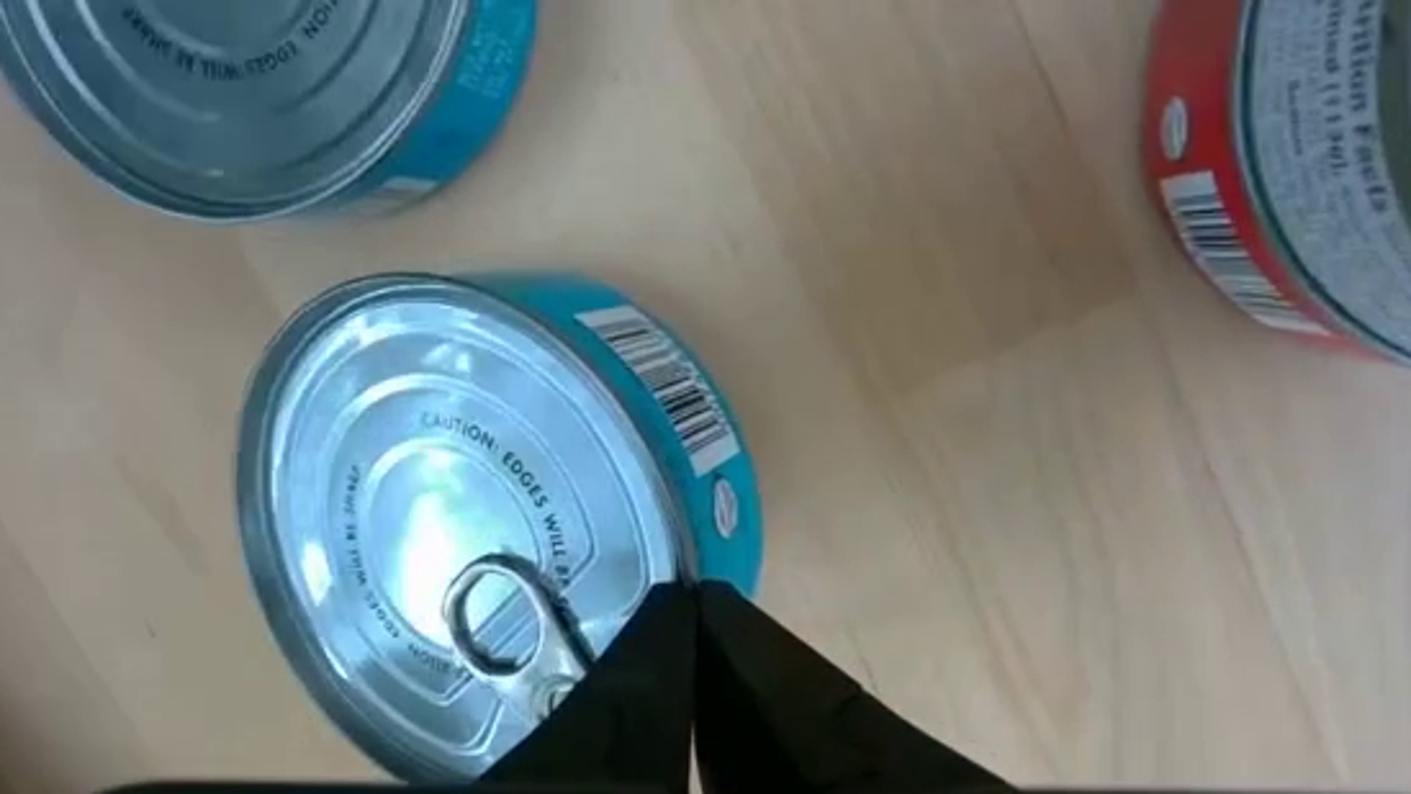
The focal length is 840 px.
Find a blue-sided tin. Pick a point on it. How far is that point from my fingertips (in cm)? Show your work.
Where the fingertips would meet: at (698, 615), depth ≈ 11.0 cm
Blue-sided tin: at (245, 106), depth ≈ 12.8 cm
Forward = object depth − fingertip depth = 12.8 − 11.0 = 1.8 cm
Right of the fingertips ≈ -6.8 cm
Down from the fingertips ≈ -7.5 cm
Distance = √(forward² + right² + down²) = √(1.8² + (-6.8)² + (-7.5)²) = 10.3 cm
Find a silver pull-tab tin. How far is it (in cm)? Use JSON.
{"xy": [530, 682], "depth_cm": 11.9}
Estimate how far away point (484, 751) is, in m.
0.12
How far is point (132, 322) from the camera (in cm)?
17.5
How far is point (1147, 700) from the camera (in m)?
0.15
